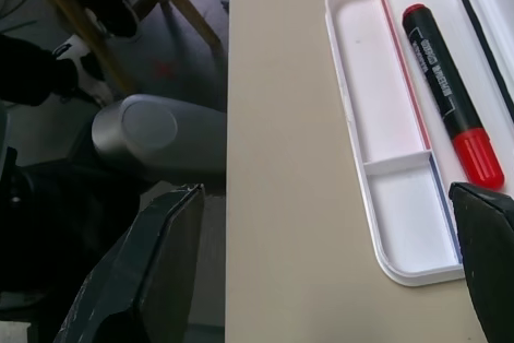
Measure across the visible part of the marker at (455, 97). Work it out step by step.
True size ≈ 1.6 cm
Edges: (438, 105), (467, 93)
Size in the image = √((467 - 438)² + (105 - 93)²) = 31 px
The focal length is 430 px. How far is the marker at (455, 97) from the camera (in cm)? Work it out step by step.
Distance from the camera = focal length · true size / size in the image = 430 · 1.6 / 31 = 22.2 cm
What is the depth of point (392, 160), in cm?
22.3
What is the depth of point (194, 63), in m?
1.336
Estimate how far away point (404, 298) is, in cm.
20.4
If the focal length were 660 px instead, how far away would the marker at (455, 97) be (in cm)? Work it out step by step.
Distance from the camera = focal length · true size / size in the image = 660 · 1.6 / 31 = 34.1 cm
